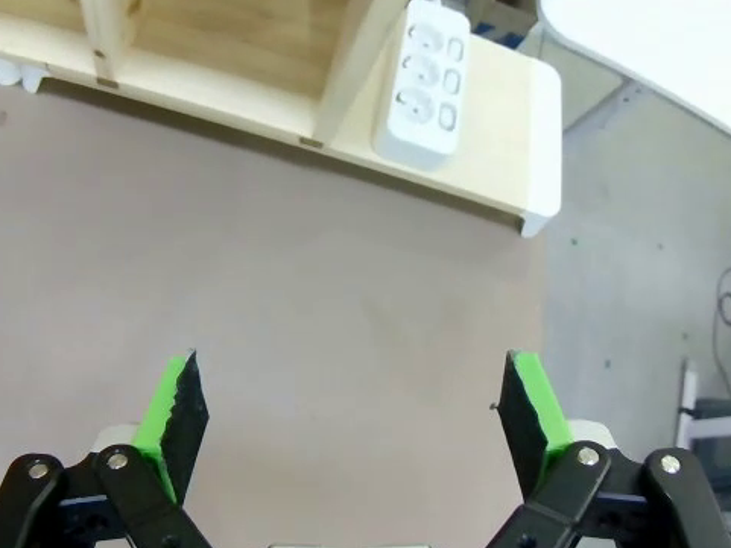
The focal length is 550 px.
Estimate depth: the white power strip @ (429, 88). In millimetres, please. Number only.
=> 501
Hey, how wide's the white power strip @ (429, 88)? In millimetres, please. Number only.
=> 71
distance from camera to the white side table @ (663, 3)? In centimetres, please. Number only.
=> 86.8
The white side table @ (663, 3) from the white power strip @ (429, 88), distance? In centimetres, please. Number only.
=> 69.6
